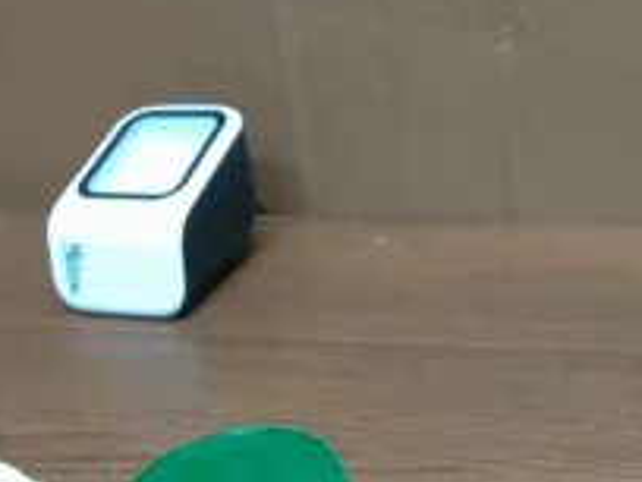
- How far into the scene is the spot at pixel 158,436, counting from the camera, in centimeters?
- Roughly 47.8 centimetres
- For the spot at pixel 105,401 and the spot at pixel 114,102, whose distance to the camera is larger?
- The spot at pixel 114,102
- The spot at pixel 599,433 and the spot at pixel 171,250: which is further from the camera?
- The spot at pixel 171,250
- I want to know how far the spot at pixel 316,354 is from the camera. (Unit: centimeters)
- Roughly 52.8 centimetres
